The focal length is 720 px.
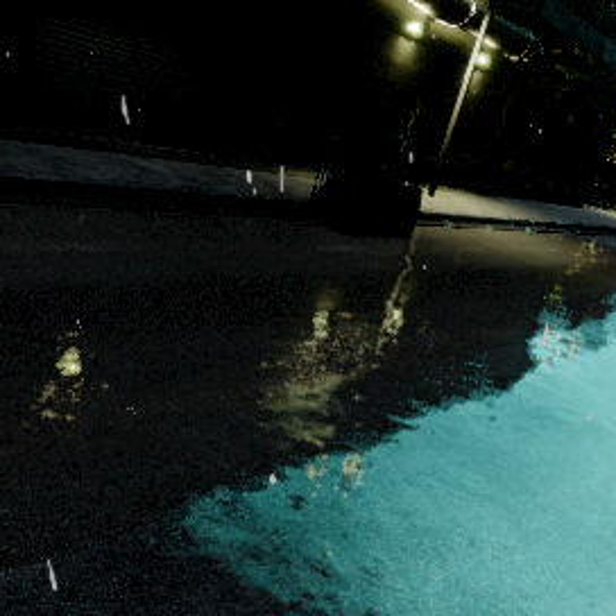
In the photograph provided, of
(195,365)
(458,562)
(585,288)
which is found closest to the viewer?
(458,562)

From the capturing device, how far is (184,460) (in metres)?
6.01

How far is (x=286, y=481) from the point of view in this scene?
6.06 m

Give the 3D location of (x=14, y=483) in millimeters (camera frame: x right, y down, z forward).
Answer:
(-1799, 1067, 5340)

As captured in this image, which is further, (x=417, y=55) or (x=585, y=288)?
(x=417, y=55)

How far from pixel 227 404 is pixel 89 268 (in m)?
3.30

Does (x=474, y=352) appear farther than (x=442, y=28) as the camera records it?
No

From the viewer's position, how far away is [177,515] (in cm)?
539

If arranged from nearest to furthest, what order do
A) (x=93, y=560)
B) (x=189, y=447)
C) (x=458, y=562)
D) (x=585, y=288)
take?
(x=93, y=560)
(x=458, y=562)
(x=189, y=447)
(x=585, y=288)

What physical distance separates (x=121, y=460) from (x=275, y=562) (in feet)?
4.69

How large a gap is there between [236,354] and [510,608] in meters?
3.92

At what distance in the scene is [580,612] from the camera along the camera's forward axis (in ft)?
17.4

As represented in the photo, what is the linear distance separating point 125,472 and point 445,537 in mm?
2399

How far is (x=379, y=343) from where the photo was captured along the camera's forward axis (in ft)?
31.2

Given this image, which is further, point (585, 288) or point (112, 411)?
point (585, 288)

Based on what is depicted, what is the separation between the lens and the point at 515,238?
21.2 meters

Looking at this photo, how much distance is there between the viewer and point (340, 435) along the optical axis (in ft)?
22.8

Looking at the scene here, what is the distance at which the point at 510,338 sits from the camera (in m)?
11.2

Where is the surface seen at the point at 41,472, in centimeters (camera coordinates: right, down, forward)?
(-169, 104, 551)

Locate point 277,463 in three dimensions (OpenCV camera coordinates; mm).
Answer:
(-187, 1212, 6272)

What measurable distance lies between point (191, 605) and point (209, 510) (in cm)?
91

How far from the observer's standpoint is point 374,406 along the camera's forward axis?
25.3 ft

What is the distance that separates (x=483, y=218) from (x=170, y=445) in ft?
56.6
